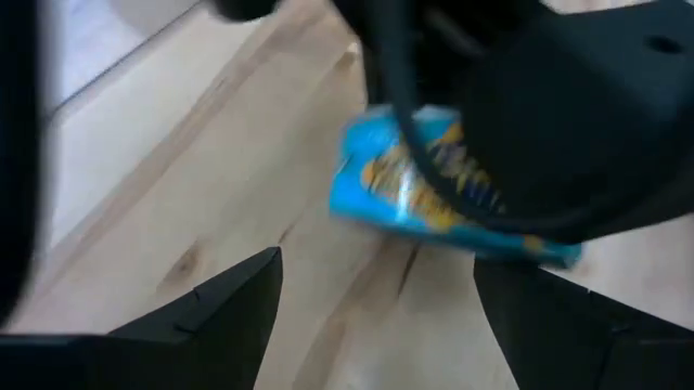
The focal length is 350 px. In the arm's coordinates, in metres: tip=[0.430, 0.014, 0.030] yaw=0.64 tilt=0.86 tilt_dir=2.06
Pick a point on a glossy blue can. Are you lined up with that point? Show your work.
Glossy blue can: pixel (432, 198)
Where the gripper would land, going straight down: (382, 259)
Gap right in the image ≈ 0.007 m
Gap up in the image ≈ 0.007 m
Image right, in the arm's axes = (cos(yaw), sin(yaw)) = (cos(0.64), sin(0.64)) = (0.802, 0.597)
Image up, in the arm's axes = (-sin(yaw), cos(yaw)) = (-0.597, 0.802)
Move = gap right * image right + gap up * image up = 0.007 * (0.802, 0.597) + 0.007 * (-0.597, 0.802) = (0.001, 0.010) m
Target = tip + move = (0.430, 0.014) + (0.001, 0.010) = (0.431, 0.024) m
Distance to move = sqrt(0.001^2 + 0.010^2) = 0.010 m
Lined up (within 0.02 m)? 0.010 < 0.02, so yes
